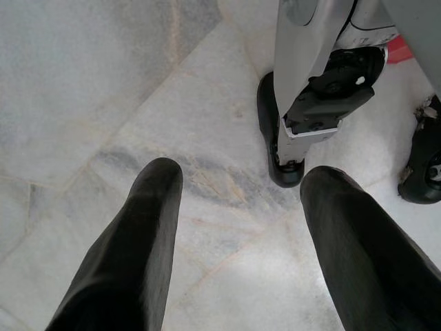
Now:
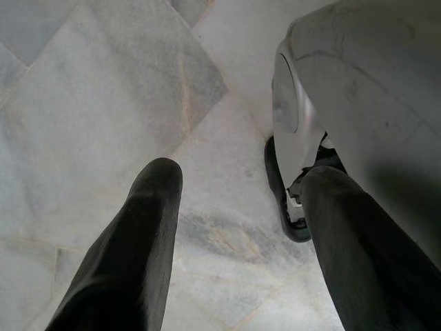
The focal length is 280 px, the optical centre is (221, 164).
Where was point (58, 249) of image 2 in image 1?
[32, 185]
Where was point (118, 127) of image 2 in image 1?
[98, 53]
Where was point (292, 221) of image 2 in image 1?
[281, 164]
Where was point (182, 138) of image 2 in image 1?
[169, 71]
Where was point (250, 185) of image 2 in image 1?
[239, 127]
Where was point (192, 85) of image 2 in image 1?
[183, 10]
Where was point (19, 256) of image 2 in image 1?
out of view
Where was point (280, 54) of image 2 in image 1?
out of view
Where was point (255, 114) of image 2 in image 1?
[251, 48]
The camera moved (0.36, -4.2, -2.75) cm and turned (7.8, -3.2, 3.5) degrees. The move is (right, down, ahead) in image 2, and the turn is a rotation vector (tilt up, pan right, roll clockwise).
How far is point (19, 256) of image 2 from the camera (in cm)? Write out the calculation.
Same point in image 1: out of view, so can't triangulate
Depth ≈ 60.3 cm
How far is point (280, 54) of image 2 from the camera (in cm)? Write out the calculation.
Same point in image 1: out of view, so can't triangulate
Depth ≈ 23.0 cm
